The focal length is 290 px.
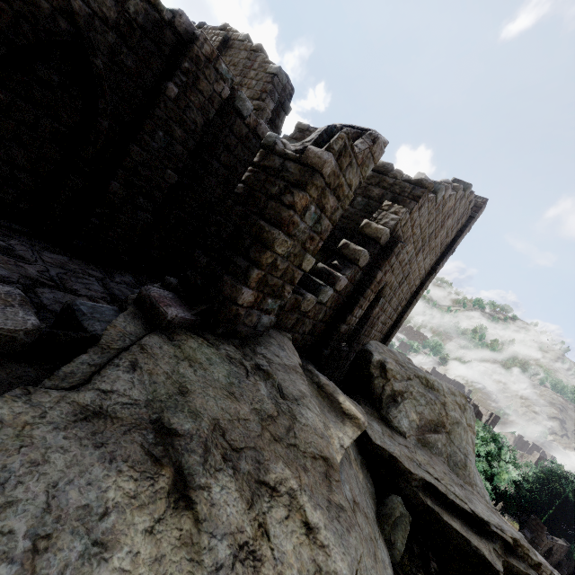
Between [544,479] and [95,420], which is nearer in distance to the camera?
[95,420]

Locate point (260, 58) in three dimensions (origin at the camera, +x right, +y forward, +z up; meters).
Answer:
(-1.32, 14.27, 11.35)

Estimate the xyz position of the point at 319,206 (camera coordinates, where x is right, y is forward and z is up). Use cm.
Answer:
(51, 463, 131)

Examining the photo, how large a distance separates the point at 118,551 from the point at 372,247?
26.5 feet

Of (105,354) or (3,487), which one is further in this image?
(105,354)

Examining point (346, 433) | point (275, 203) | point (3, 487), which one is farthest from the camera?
point (346, 433)

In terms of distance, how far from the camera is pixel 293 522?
2408mm

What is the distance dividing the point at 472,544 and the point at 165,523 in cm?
753

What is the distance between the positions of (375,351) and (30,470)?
28.2 ft

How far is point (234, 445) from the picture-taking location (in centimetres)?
271

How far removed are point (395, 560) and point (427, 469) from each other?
2461mm

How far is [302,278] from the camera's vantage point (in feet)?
24.5

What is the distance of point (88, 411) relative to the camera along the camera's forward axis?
2.24 m

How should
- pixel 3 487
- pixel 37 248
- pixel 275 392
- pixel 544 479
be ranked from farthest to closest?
pixel 544 479 → pixel 37 248 → pixel 275 392 → pixel 3 487

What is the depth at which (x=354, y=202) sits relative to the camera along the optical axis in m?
10.1

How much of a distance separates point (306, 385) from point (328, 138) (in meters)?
4.54

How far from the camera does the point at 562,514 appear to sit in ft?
110

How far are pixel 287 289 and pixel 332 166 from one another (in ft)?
7.16

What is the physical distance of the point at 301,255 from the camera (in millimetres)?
4996

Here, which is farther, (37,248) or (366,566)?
(37,248)

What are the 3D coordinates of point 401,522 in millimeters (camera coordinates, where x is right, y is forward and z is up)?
(2326, 5883, -4807)

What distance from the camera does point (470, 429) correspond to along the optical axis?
1130 centimetres

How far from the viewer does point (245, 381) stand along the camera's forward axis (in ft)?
12.4
